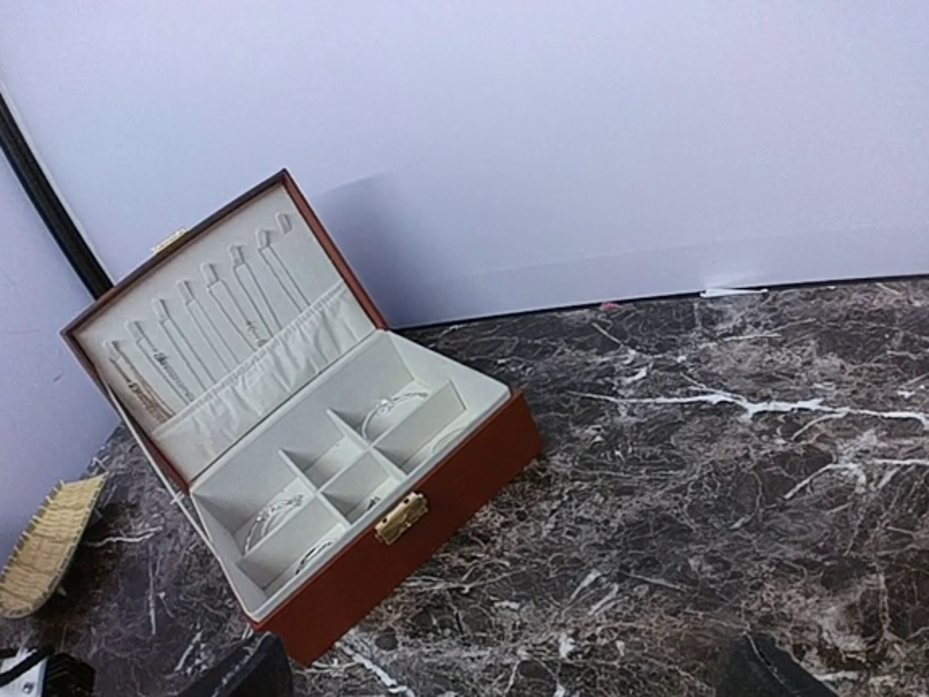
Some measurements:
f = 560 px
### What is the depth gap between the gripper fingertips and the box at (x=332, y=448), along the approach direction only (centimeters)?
34.1

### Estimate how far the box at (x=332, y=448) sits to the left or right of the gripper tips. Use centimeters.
15.2 left

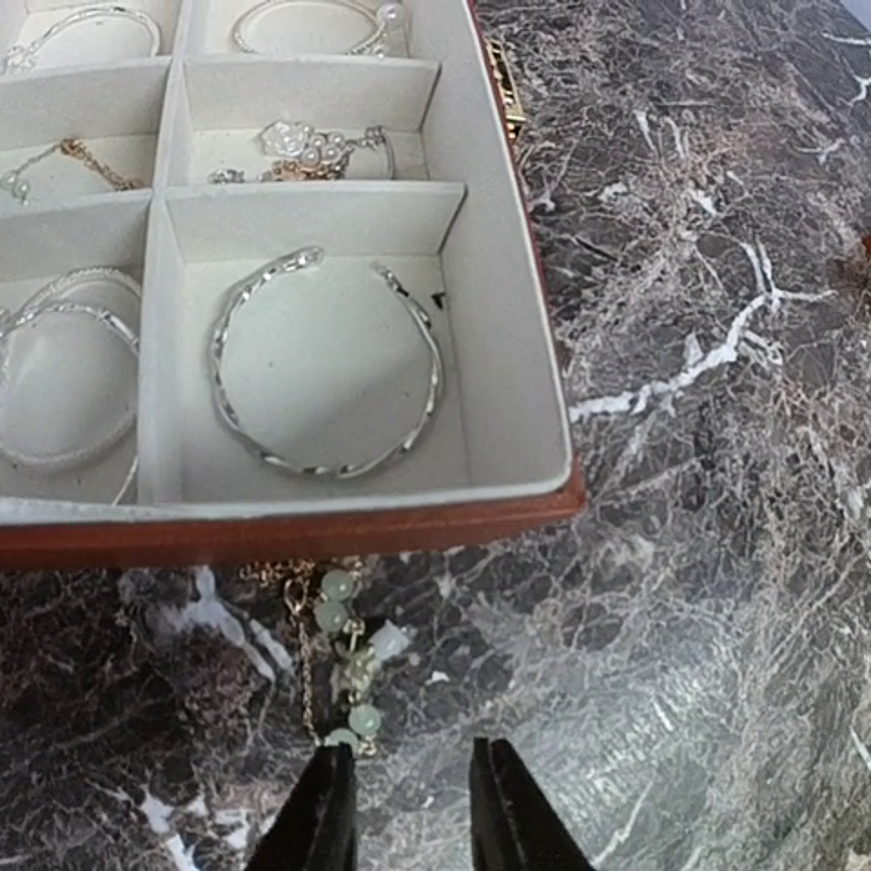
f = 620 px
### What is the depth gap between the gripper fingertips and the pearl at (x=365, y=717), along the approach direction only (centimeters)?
4.5

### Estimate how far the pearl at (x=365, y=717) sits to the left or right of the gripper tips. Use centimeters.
1.2 left

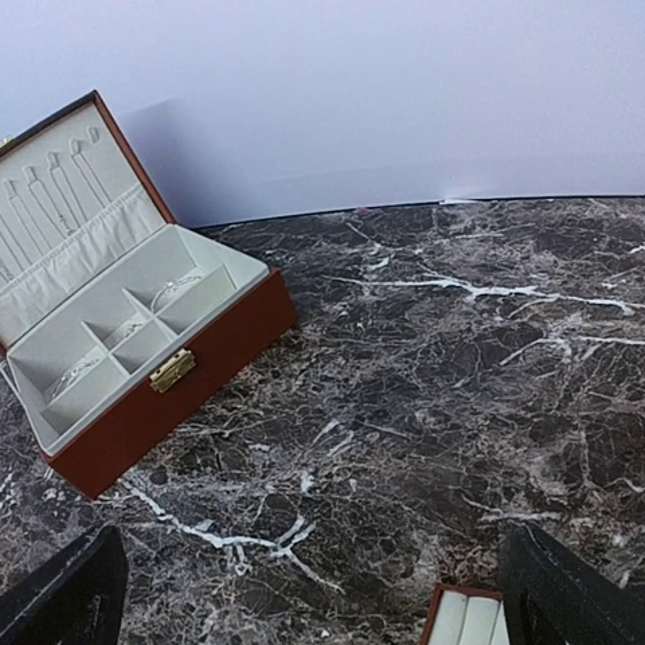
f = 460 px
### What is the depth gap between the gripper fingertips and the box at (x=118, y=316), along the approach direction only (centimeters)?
35.1

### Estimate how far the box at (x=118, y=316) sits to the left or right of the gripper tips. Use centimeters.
20.4 left

